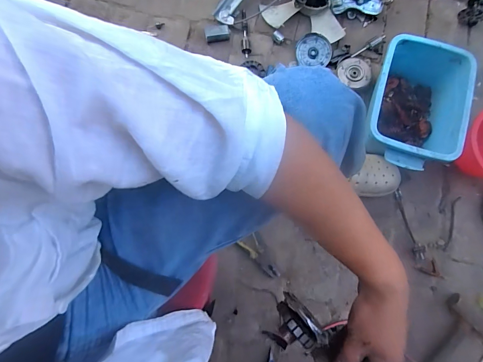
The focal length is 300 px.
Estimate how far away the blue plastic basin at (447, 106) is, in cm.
69.8
